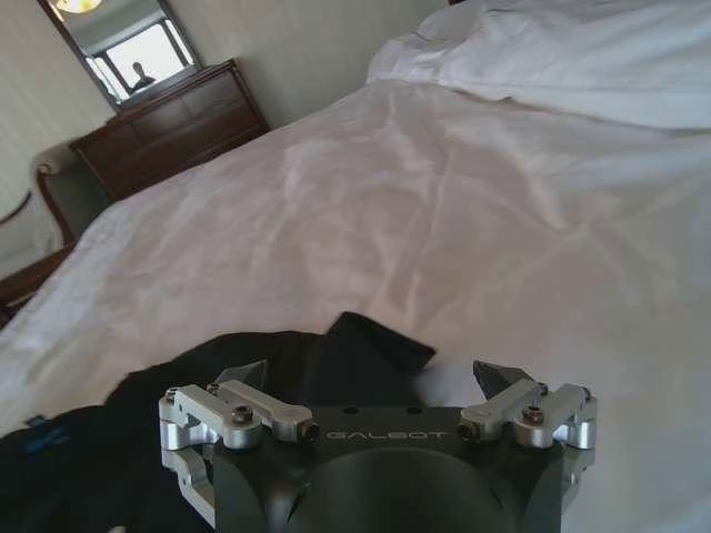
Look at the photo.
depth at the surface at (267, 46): 308 centimetres
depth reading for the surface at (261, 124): 286 centimetres
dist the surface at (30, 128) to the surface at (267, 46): 177 centimetres
